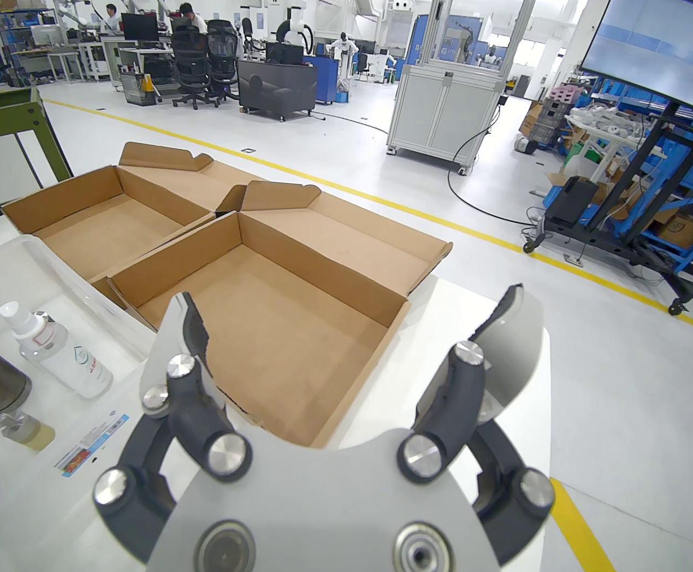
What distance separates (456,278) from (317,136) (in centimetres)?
250.5

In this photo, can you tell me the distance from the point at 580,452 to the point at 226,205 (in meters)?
1.28

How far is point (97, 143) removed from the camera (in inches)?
81.85

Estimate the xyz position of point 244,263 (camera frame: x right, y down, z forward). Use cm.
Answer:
(-18.1, -4.1, 45.0)

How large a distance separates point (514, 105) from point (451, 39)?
3.85 metres

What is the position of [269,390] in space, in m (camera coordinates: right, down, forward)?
(-0.092, 0.122, 0.307)

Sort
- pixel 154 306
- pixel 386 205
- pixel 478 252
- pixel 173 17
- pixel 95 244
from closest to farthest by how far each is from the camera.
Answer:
pixel 154 306
pixel 95 244
pixel 478 252
pixel 386 205
pixel 173 17

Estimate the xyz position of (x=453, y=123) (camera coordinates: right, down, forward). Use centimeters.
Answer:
(103.8, -158.2, 244.5)

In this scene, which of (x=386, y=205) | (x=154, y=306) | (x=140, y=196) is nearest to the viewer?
(x=154, y=306)

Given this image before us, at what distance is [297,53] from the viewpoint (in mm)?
3028

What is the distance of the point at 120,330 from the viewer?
0.30 m

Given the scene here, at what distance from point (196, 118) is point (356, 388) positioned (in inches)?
151.00

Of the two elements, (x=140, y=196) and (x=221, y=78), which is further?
(x=221, y=78)

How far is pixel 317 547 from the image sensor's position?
0.151 ft

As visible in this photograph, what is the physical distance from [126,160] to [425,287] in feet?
2.24

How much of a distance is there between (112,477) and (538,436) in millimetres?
413

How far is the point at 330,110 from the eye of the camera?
13.645 feet

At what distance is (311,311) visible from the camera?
39.8 cm

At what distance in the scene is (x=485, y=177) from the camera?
2.65 m

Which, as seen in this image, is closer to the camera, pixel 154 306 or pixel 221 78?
pixel 154 306

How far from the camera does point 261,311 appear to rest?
0.39 meters

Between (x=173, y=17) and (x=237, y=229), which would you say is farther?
(x=173, y=17)

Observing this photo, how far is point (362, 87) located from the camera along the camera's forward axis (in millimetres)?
5909
